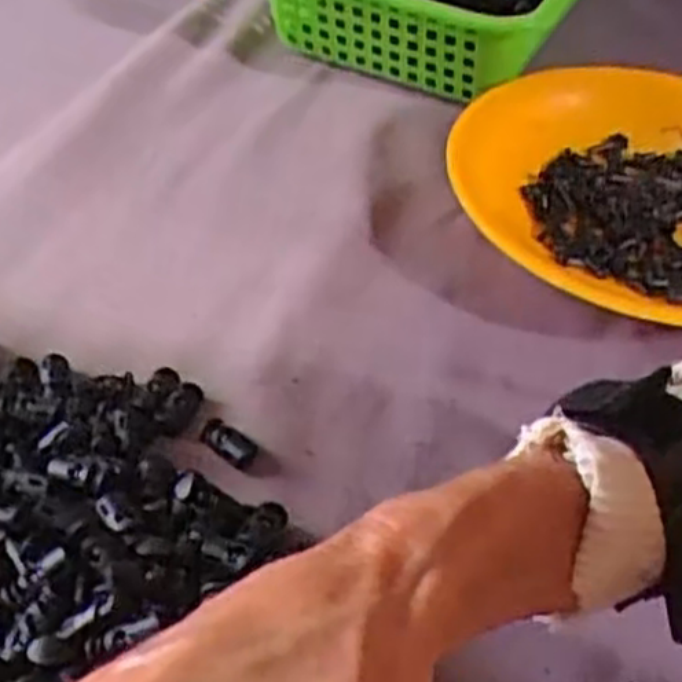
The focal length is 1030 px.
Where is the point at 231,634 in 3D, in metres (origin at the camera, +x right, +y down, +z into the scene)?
(-0.022, 0.059, 0.208)

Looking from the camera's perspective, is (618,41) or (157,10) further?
(618,41)

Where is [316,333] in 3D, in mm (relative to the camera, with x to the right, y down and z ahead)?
(-12, -4, 530)

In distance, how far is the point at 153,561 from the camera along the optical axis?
0.385 metres

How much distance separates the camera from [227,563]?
0.394 m

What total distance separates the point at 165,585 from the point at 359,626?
185 millimetres

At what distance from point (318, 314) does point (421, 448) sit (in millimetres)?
104

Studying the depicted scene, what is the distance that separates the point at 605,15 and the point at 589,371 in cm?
41.5

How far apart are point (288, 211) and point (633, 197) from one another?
211 millimetres

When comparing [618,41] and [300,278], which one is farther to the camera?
[618,41]

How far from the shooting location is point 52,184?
1.972 ft

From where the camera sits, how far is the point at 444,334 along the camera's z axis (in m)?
0.531

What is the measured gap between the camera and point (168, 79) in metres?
0.683

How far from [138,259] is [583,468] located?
14.04 inches

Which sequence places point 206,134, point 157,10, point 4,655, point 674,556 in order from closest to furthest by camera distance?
point 674,556 < point 4,655 < point 206,134 < point 157,10

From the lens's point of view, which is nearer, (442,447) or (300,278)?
(442,447)

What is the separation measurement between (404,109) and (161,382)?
30.4cm

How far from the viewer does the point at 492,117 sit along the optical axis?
62.6 cm

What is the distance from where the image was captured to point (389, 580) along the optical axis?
221 millimetres

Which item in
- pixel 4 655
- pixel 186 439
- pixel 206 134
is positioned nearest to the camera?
pixel 4 655

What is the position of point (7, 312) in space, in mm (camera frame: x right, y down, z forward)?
(-171, -15, 538)

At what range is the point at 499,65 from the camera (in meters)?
0.674

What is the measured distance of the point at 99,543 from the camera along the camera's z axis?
0.389m
